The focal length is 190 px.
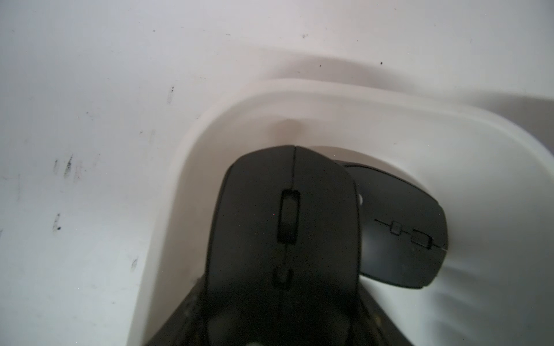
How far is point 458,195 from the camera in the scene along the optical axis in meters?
0.108

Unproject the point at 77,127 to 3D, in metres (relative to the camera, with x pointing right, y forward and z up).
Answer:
(-0.153, 0.150, 0.030)

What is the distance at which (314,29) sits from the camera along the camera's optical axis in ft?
0.542

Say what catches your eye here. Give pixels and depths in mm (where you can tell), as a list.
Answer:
- black mouse [284,221]
- white box [300,98]: 88 mm

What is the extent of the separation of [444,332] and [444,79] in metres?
0.168

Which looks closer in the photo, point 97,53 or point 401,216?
point 401,216

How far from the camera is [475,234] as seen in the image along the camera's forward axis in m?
0.105

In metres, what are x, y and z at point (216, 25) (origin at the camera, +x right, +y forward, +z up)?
(-0.050, 0.166, 0.115)

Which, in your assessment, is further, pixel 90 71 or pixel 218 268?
pixel 90 71

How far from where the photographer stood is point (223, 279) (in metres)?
0.065

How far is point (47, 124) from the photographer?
150 millimetres

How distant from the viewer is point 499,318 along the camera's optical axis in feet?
0.289

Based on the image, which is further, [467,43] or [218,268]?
[467,43]

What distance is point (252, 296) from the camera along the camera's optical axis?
0.064m

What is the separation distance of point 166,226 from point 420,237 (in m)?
0.129

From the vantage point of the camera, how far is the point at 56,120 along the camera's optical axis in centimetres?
15.1

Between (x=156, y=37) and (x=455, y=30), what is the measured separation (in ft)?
0.832

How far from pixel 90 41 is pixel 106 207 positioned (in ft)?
0.438
